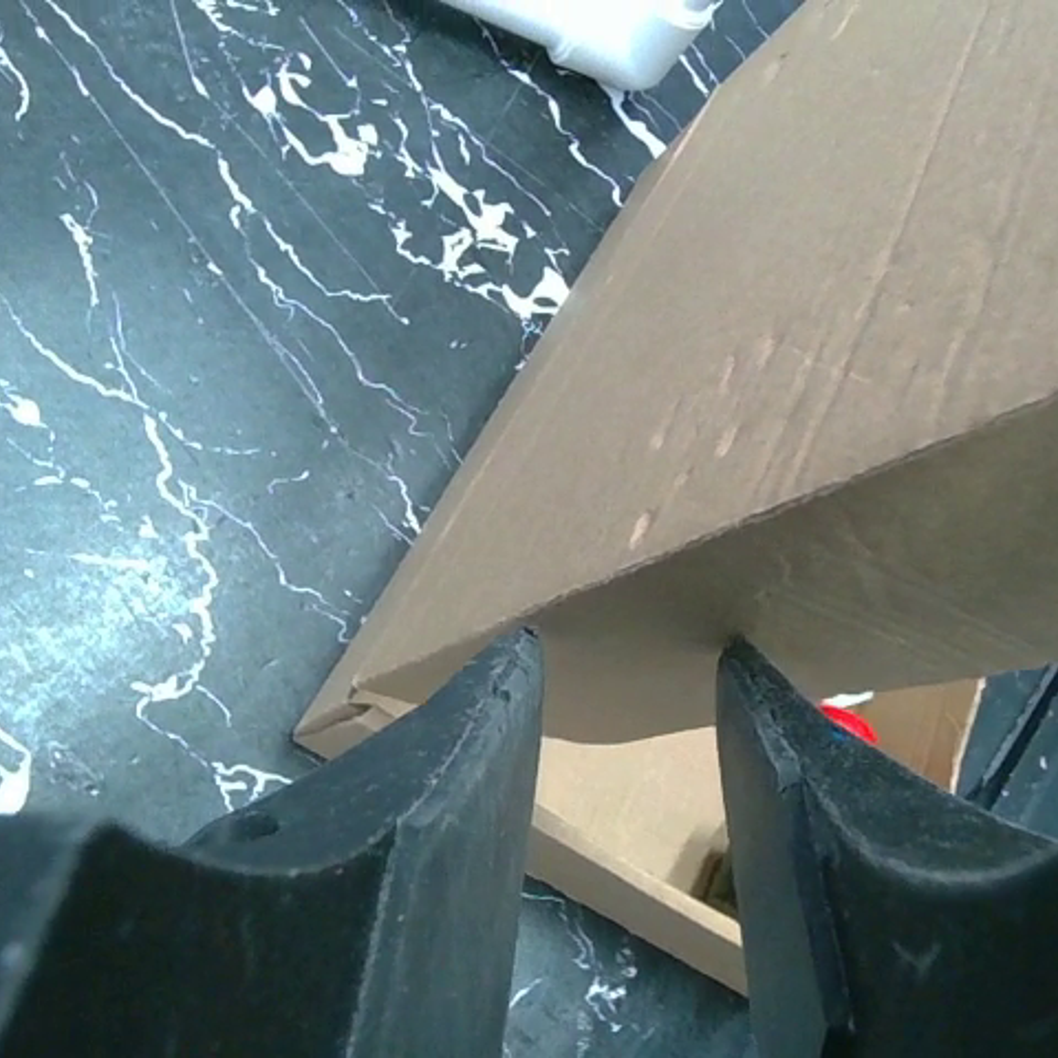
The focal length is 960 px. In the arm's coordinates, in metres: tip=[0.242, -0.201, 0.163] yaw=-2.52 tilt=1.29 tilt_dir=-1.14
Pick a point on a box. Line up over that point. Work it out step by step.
Box: at (1003, 199)
Spot straight below the gripper: (624, 651)
Offset right in the image ≈ 0.010 m
Offset up in the image ≈ 0.043 m
Image right, in the arm's axes = (cos(yaw), sin(yaw)) = (cos(-2.52), sin(-2.52)) = (-0.813, -0.582)
Image up, in the arm's axes = (-sin(yaw), cos(yaw)) = (0.582, -0.813)
Move = offset right · image right + offset up · image up = 0.010 · (-0.813, -0.582) + 0.043 · (0.582, -0.813) = (0.017, -0.041) m
New position = tip + move = (0.242, -0.201) + (0.017, -0.041) = (0.259, -0.242) m
Length of the move = √(0.017² + (-0.041)²) = 0.044 m
Already lined up (within 0.02 m)? 0.044 ≥ 0.02, so no
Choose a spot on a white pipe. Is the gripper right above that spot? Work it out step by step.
White pipe: at (613, 42)
Spot straight below the gripper: (624, 651)
Offset right in the image ≈ 0.065 m
Offset up in the image ≈ 0.272 m
Image right, in the arm's axes = (cos(yaw), sin(yaw)) = (cos(-2.52), sin(-2.52)) = (-0.813, -0.582)
Image up, in the arm's axes = (-sin(yaw), cos(yaw)) = (0.582, -0.813)
Move = offset right · image right + offset up · image up = 0.065 · (-0.813, -0.582) + 0.272 · (0.582, -0.813) = (0.105, -0.259) m
New position = tip + move = (0.242, -0.201) + (0.105, -0.259) = (0.347, -0.460) m
Length of the move = √(0.105² + (-0.259)²) = 0.279 m
Lined up (within 0.02 m)? 0.279 ≥ 0.02, so no
